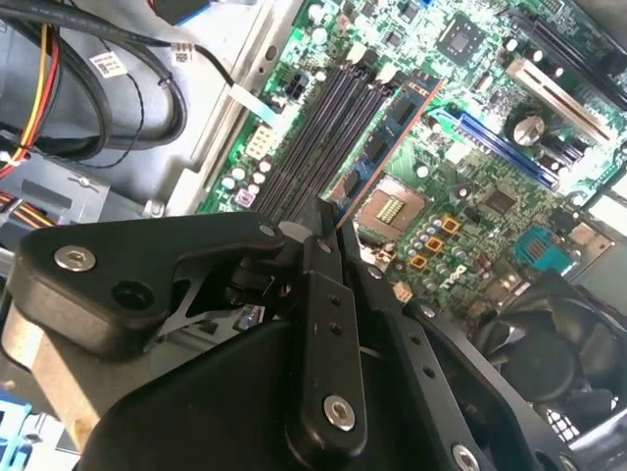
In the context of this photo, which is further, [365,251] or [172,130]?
[365,251]

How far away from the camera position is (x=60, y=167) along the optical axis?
0.210 metres

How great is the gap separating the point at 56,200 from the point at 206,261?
0.589ft

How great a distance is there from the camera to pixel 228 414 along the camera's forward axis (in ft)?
0.203

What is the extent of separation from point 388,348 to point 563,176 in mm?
252

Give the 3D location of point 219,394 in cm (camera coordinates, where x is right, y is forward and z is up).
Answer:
(-1.5, 6.4, -2.7)

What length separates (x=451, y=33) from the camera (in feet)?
0.740

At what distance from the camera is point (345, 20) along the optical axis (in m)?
0.217

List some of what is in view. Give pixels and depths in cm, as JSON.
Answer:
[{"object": "ram", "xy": [392, 127], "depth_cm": 14.1}]

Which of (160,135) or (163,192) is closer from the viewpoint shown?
(160,135)

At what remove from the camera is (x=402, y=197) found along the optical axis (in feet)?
0.906

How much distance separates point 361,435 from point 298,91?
209 millimetres

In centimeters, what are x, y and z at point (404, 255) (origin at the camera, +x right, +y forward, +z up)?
(7.1, 30.3, -1.6)

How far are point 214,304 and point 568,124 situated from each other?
262mm

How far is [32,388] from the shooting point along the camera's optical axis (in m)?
0.073

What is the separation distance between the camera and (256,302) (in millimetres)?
109

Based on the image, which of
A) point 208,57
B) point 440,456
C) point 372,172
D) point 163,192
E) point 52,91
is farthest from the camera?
point 163,192

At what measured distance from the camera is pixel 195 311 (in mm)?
98
